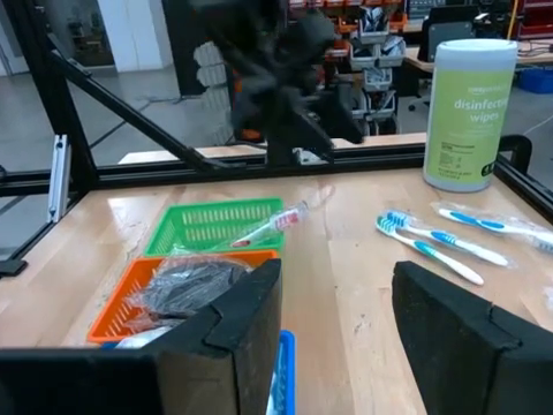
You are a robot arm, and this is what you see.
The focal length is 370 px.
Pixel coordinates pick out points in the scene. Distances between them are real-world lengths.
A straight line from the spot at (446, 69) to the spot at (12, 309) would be 61.4 centimetres long.
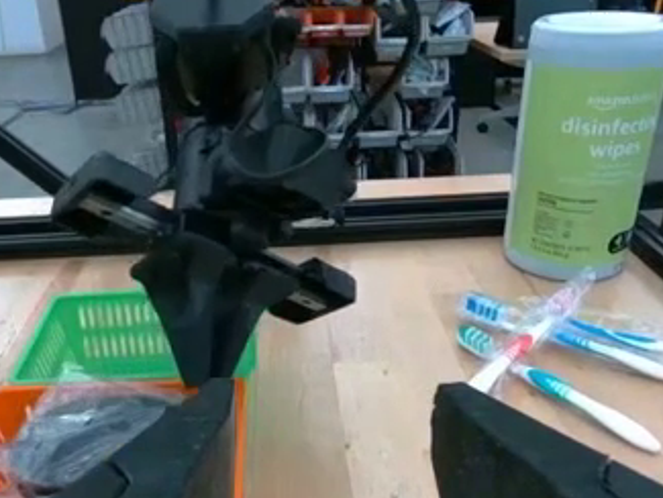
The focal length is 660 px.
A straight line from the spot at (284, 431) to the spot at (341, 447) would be 3.9 centimetres long.
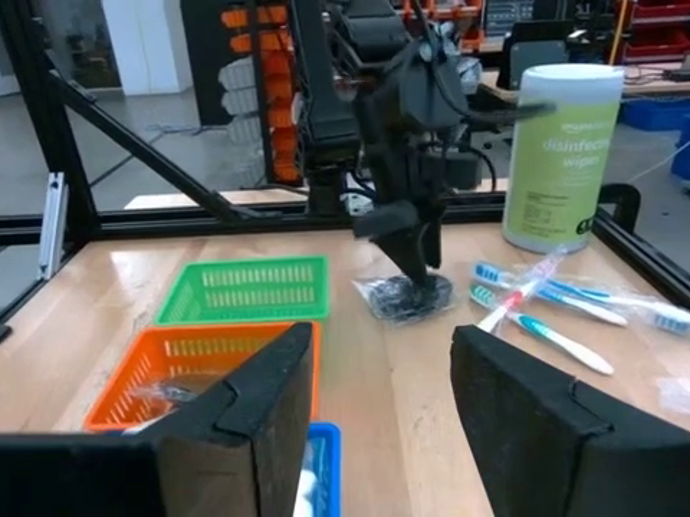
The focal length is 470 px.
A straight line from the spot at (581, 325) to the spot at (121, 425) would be 40.8 centimetres long.
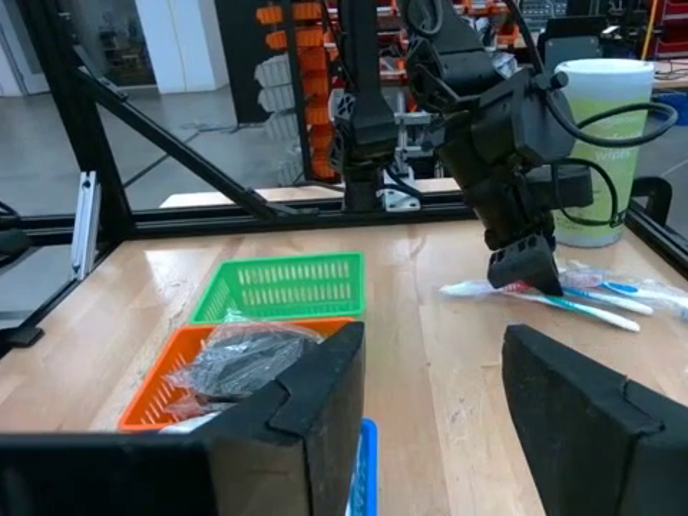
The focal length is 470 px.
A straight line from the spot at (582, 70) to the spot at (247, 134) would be 408.5 centimetres long.
